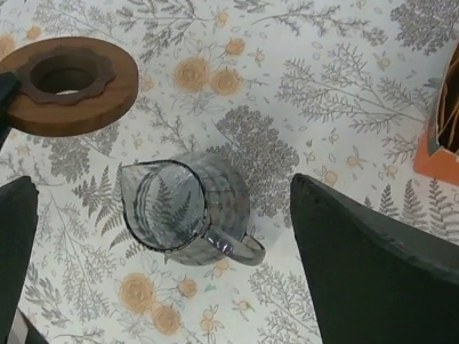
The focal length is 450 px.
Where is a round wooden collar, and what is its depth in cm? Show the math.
Location: (66, 102)
Edges: (18, 96), (137, 72)
Apparent size = √((137 - 18)² + (96 - 72)²) = 121 px
Real size ≈ 7.9 cm
Distance from the camera = focal length × real size / apparent size = 450 × 7.9 / 121 = 29.4 cm
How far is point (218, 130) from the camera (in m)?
0.464
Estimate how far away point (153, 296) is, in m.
0.458
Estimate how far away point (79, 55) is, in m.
0.316
